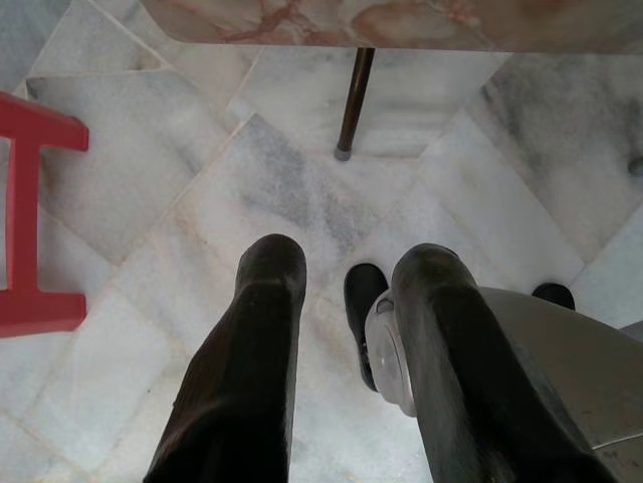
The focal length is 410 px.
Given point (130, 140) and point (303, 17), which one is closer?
point (303, 17)

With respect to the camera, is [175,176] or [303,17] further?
[175,176]

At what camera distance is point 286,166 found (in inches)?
25.43

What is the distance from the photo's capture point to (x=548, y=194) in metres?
0.640

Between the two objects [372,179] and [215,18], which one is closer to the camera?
[215,18]

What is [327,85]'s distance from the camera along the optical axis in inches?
25.46

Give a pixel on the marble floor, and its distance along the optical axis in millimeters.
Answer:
[180,201], 651 millimeters

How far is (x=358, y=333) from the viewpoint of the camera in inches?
23.55

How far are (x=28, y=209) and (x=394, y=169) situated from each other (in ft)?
1.732

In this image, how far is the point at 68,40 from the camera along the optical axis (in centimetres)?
65.9

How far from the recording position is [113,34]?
0.658 m

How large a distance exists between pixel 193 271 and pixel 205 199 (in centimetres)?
11.6

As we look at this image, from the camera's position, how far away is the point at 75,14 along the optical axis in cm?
66.0

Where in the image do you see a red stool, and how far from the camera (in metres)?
(30,212), 0.555 metres

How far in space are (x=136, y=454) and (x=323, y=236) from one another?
45.7 centimetres

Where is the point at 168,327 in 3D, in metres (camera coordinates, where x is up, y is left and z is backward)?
(-0.136, 0.248, -0.648)

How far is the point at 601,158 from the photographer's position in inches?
25.32

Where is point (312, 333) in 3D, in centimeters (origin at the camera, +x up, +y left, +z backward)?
(-14.3, 1.7, -63.6)

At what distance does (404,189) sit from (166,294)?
414 mm
